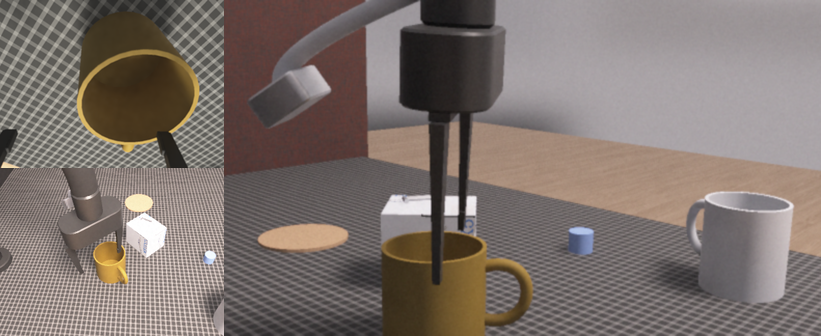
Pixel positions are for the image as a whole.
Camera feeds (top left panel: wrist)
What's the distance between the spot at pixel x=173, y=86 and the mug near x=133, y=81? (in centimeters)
Around 5.4 centimeters
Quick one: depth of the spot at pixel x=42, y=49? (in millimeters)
Around 191 millimeters
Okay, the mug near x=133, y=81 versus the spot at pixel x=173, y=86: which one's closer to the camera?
The spot at pixel x=173, y=86
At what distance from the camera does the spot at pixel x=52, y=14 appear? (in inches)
Around 6.8 inches
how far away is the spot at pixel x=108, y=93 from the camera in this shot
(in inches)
Around 8.0 inches
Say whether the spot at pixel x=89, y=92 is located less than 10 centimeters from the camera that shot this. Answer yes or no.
No
